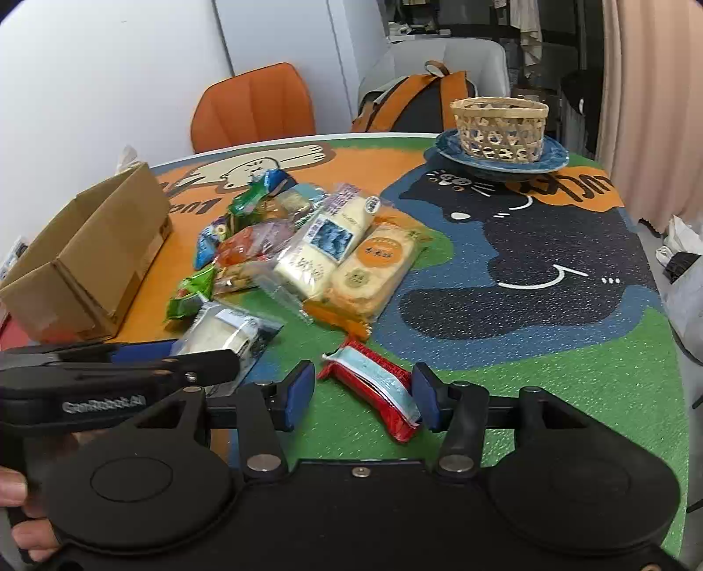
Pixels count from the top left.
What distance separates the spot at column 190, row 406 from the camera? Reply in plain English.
It's about 7.6 centimeters away.
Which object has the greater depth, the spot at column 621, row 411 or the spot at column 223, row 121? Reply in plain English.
The spot at column 223, row 121 is deeper.
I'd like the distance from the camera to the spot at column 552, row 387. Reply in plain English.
Roughly 15.4 centimeters.
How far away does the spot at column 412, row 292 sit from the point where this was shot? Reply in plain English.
Estimated at 22.7 centimeters.
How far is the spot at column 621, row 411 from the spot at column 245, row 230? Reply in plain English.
I get 29.2 centimeters.
